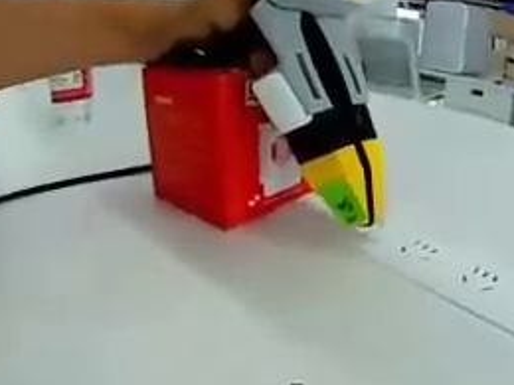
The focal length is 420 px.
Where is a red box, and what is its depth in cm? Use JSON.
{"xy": [224, 164], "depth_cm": 24.2}
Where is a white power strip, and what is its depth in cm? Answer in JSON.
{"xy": [495, 293], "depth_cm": 20.4}
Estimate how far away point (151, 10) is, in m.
0.227
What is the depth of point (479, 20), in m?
1.961
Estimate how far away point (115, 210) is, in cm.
28.6
